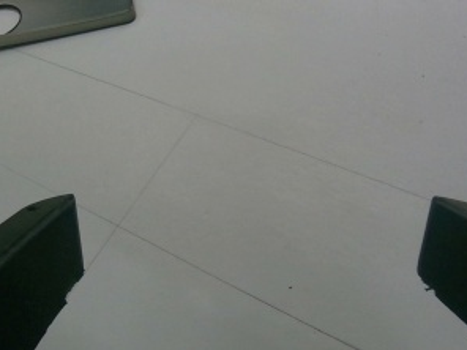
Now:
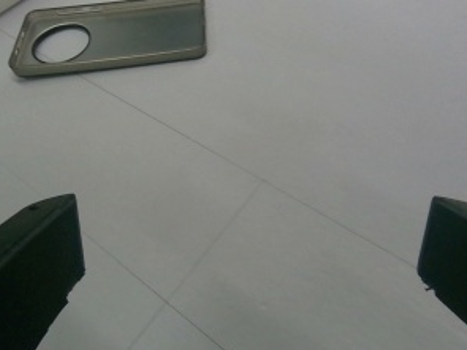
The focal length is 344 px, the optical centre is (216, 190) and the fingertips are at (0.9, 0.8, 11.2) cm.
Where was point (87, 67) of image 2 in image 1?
[20, 39]
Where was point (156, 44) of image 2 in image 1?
[86, 12]
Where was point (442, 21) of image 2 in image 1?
out of view
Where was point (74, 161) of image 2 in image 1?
[18, 123]
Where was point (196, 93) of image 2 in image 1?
[129, 52]
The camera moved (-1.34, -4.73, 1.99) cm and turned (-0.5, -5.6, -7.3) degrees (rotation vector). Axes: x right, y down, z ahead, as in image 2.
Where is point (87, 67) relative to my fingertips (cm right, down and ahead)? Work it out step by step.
Same point in image 1: (20, 39)
Lens distortion: small
Without the rotation = (20, 39) rotated by (0.5, 5.6, 7.3) degrees = (81, 22)
Disparity in y = 22 - 67 = -45 px
Pixels from centre = 22 - 190 = -168 px
Depth = (focal length * move down - pixels from centre * move ahead) / disparity = (344 * (-4.73) - (-168) * 1.99) / (-45) = (-1627.12 - (-334.32)) / (-45) = -1292.8 / (-45) = 28.7 cm
Right of the camera = (x - centre x) * depth / focal length = (87 - 216) * 28.7 / 344 = -10.8 cm
Down from the camera = (y - centre y) * depth / focal length = (67 - 190) * 28.7 / 344 = -10.3 cm
Offset = (right, down, depth) - fingertips = (-10.8, -10.3, 28.7) - (0.9, 0.8, 11.2) = (-11.7, -11.1, 17.5) cm
Between the fingers? no
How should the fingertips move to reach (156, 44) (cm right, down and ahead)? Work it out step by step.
Same point in image 1: (86, 12)
Lens distortion: small
Without the rotation = (86, 12) rotated by (0.5, 5.6, 7.3) degrees = (146, 1)
Disparity in y = 1 - 44 = -43 px
Pixels from centre = 1 - 190 = -189 px
Depth = (focal length * move down - pixels from centre * move ahead) / disparity = (344 * (-4.73) - (-189) * 1.99) / (-43) = (-1627.12 - (-376.11)) / (-43) = -1251.01 / (-43) = 29.1 cm
Right of the camera = (x - centre x) * depth / focal length = (156 - 216) * 29.1 / 344 = -5.1 cm
Down from the camera = (y - centre y) * depth / focal length = (44 - 190) * 29.1 / 344 = -12.4 cm
Offset = (right, down, depth) - fingertips = (-5.1, -12.4, 29.1) - (0.9, 0.8, 11.2) = (-6.0, -13.2, 17.9) cm
Between the fingers? no
